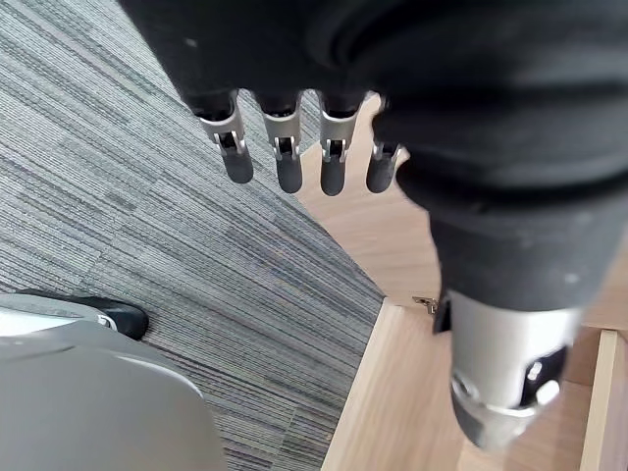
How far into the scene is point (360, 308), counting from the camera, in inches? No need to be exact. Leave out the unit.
30
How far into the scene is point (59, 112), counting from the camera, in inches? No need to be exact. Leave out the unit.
19
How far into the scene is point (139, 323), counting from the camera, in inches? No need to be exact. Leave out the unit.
20
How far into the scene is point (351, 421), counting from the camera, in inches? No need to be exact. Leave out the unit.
26
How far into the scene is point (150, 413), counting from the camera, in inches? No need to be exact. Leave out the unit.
8
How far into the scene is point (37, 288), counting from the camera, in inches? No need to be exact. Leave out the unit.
18
